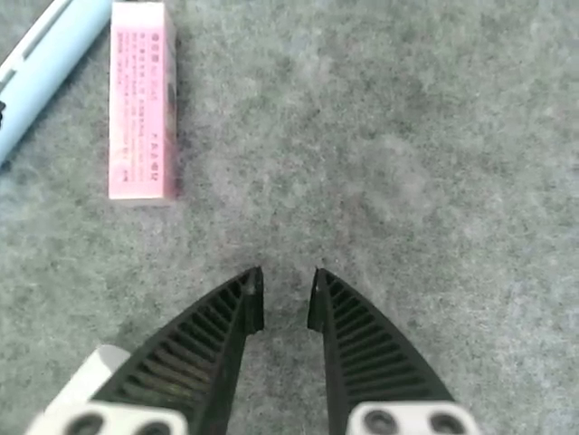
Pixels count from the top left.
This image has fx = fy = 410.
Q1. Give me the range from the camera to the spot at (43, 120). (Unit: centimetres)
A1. 12.8 centimetres

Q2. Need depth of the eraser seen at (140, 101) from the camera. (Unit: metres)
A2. 0.119 metres

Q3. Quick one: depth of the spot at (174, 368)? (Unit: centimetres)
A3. 8.7 centimetres

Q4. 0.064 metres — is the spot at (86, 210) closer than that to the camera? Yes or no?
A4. no

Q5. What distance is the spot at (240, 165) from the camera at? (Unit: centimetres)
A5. 13.5 centimetres

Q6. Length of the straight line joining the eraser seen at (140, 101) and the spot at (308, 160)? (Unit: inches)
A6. 2.2 inches

